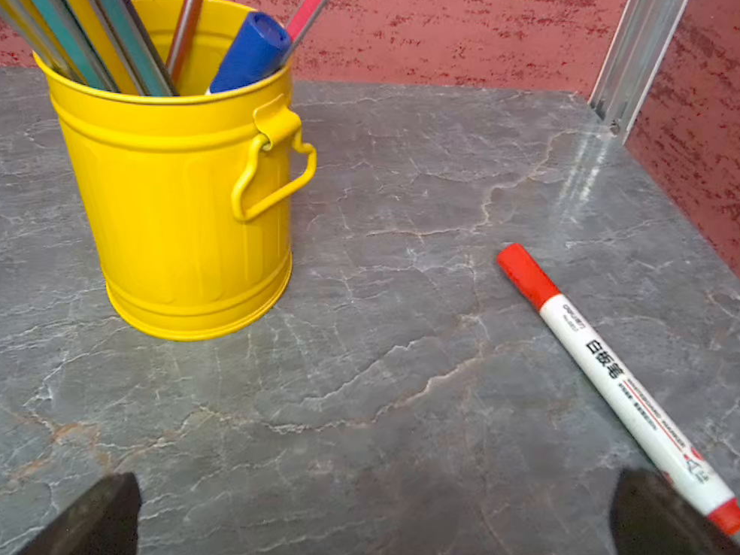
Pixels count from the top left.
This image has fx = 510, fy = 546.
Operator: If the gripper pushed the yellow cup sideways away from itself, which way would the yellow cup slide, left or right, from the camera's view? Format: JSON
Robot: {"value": "left"}
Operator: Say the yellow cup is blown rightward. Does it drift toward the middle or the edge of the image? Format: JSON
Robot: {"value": "the middle"}
